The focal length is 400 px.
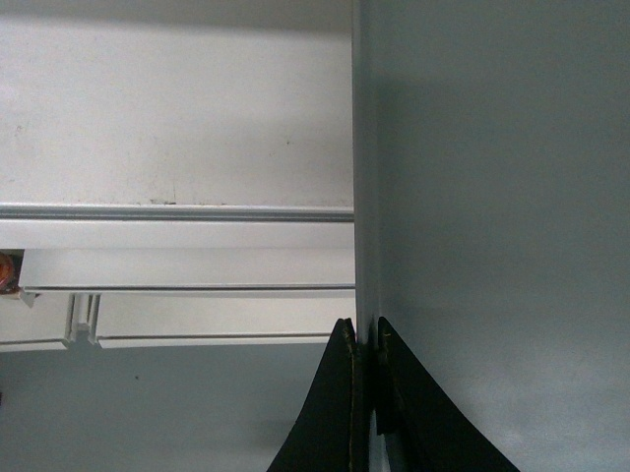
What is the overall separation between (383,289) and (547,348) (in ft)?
0.15

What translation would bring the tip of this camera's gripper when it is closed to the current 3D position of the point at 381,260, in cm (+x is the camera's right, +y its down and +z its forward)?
(0.7, -1.8, 0.9)

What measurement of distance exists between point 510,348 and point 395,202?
50 millimetres

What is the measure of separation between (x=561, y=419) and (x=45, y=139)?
0.964 feet

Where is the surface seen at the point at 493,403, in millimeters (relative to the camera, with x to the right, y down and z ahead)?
(44, 41, 102)

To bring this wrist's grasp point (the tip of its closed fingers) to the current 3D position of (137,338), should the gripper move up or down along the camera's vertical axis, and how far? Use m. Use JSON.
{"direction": "down", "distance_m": 0.141}

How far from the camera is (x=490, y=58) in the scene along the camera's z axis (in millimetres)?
127

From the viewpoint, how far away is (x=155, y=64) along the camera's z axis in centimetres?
26.5

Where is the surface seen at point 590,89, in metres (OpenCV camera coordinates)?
(0.087, -0.051, 0.130)

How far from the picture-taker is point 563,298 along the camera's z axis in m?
0.11

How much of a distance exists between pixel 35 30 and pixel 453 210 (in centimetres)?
30.6

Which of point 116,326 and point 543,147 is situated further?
point 116,326

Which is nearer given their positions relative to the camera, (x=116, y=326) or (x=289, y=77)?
(x=289, y=77)

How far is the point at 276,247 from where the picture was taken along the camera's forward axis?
0.834ft

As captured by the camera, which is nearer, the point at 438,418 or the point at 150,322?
the point at 438,418

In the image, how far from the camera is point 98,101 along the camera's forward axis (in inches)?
9.99

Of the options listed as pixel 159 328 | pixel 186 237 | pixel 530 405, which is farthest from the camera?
pixel 159 328

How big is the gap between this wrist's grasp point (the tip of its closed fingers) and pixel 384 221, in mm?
32

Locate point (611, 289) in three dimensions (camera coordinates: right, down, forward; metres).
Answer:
(0.086, 0.014, 0.118)

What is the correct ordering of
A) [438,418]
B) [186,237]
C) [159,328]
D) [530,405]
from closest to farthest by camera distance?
[438,418] → [530,405] → [186,237] → [159,328]

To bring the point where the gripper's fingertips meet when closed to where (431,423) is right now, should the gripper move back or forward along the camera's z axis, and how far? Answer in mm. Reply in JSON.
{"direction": "back", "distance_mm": 35}

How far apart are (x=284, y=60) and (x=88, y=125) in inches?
5.27

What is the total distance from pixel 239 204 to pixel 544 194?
0.17m

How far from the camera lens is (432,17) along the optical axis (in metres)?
0.13

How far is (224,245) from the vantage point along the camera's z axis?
9.97 inches

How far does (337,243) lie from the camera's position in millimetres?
250

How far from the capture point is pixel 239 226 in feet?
0.79
